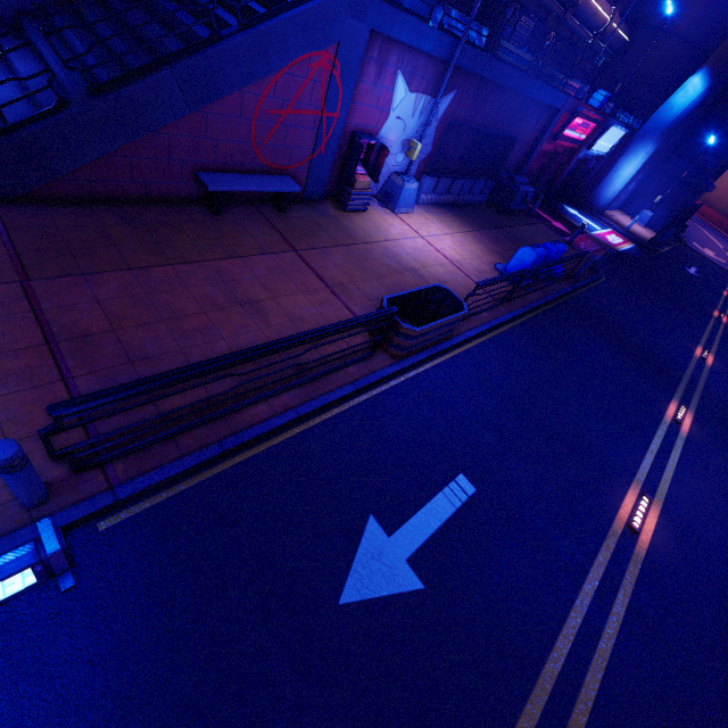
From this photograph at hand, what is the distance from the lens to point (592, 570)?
5.92m

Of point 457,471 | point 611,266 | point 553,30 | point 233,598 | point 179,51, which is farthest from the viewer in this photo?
point 553,30

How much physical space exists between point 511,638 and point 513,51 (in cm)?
1608

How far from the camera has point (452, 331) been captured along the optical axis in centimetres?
839

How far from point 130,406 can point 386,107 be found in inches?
426

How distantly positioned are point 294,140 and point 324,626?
10147 mm

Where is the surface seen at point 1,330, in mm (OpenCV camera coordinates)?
(-4926, -456, 4949)

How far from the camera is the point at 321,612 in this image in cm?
424

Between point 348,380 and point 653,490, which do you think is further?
point 653,490

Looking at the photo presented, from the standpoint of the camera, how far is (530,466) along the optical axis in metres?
6.99

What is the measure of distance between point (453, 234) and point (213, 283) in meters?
9.15

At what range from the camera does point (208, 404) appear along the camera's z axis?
5289 mm

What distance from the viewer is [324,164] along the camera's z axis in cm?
1030

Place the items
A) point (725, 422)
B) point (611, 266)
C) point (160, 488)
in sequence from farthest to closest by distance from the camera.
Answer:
point (611, 266)
point (725, 422)
point (160, 488)

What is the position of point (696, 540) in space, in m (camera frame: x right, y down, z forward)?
(6.61, 3.51, 7.23)

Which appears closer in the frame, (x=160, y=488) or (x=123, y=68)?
(x=160, y=488)

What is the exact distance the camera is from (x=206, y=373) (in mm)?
4344

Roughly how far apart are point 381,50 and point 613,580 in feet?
41.1

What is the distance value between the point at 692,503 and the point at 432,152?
42.2 ft

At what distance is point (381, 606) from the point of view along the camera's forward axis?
14.8 ft

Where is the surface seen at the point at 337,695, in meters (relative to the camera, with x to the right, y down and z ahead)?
(-0.28, 3.46, 3.80)

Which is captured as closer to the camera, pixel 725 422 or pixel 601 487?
pixel 601 487

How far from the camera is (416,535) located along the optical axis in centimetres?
528
